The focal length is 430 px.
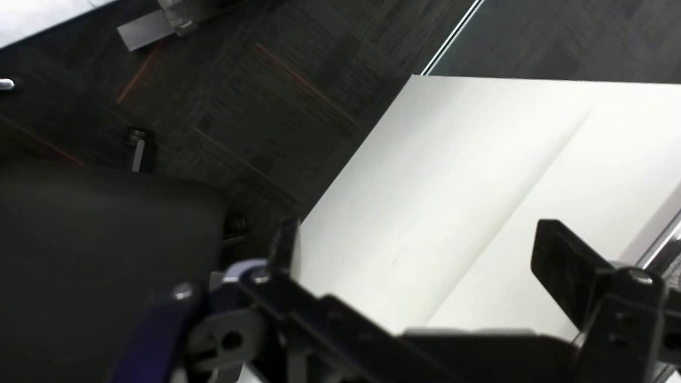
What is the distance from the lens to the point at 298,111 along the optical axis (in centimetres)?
127.1

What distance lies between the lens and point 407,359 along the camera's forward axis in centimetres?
8.0

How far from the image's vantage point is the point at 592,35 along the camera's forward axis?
4.724 ft

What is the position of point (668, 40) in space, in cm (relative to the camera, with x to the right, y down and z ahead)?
(113.2, -52.4, 151.6)

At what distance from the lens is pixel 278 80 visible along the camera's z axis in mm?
1237

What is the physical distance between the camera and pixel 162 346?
9.0 centimetres

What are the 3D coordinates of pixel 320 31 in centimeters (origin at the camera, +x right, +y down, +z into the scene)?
(-5.8, -45.4, 122.8)

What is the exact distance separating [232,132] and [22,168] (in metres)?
0.543

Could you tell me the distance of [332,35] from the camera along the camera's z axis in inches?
48.77

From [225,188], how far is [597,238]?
1006 mm

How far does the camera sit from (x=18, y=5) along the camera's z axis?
0.327 m

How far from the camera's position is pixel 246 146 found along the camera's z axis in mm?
1262

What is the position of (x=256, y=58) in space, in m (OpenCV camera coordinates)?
(-0.235, -0.372, 1.206)

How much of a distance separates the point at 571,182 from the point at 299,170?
86.4 cm

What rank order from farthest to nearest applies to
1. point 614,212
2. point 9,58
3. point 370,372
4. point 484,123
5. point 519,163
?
point 9,58
point 484,123
point 519,163
point 614,212
point 370,372

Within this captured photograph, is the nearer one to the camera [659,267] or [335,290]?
[659,267]

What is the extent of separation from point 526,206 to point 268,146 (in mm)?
834

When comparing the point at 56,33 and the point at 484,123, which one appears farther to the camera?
the point at 56,33

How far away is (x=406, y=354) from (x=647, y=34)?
1.835m

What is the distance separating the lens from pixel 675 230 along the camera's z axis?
1.222ft

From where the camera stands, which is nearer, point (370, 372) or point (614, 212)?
point (370, 372)

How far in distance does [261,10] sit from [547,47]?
2.996 feet

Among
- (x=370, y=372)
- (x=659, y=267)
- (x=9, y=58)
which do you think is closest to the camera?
(x=370, y=372)
